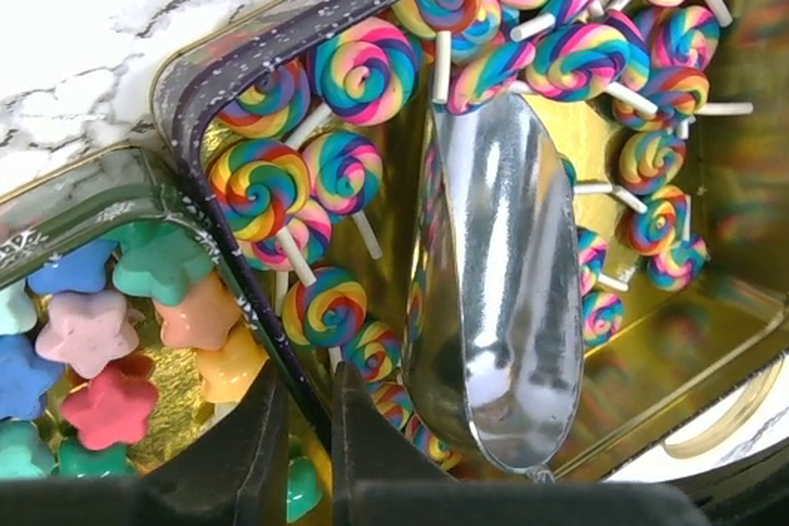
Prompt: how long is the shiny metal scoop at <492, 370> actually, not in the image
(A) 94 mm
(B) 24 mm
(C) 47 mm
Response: A

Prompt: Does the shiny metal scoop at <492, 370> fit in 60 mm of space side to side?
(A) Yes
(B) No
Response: A

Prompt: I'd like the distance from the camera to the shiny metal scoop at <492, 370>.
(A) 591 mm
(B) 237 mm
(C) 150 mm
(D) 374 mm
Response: C

